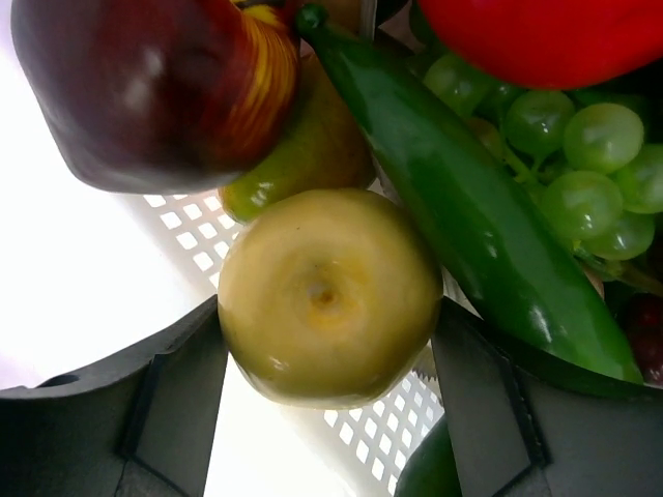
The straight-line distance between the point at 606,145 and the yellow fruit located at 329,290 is 0.08 m.
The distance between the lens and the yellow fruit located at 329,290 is 0.11 m.
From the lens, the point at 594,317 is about 0.10 m away.
